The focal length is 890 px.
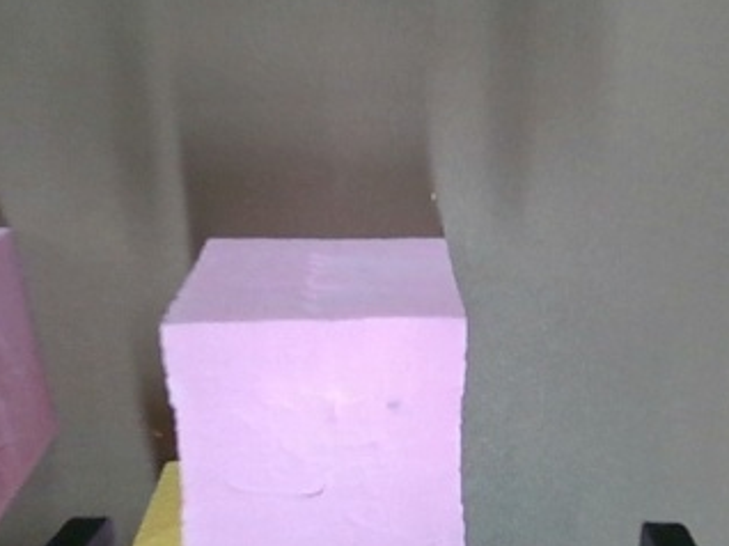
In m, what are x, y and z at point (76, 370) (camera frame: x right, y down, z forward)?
(-0.078, 0.027, 0.251)

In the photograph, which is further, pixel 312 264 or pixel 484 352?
pixel 484 352

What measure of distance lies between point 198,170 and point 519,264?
8.8 cm

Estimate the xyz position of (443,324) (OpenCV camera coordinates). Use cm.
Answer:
(1.5, 1.0, 17.1)

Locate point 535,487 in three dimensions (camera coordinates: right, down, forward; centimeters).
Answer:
(5.1, 6.3, 26.2)

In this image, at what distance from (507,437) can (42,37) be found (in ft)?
0.536

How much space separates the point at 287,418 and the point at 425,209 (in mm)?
81

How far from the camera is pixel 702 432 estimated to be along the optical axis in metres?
0.256

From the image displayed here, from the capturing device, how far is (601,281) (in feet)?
0.791

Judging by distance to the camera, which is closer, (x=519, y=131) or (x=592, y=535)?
(x=519, y=131)

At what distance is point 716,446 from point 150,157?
0.180 meters

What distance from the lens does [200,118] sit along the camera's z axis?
0.228 m

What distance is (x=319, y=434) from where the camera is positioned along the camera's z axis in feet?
0.580

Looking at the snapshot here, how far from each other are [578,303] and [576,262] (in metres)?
0.012

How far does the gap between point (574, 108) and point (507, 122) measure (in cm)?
1.8

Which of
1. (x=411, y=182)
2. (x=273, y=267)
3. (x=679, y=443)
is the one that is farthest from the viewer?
(x=679, y=443)

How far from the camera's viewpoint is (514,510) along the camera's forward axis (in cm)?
26.4

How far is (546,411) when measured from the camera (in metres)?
0.254

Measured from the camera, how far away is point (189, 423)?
176 millimetres

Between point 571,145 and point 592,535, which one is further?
point 592,535

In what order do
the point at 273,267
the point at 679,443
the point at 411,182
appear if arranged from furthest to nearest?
1. the point at 679,443
2. the point at 411,182
3. the point at 273,267

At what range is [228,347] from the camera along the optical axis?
17.2cm

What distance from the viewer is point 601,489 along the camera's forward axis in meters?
0.262
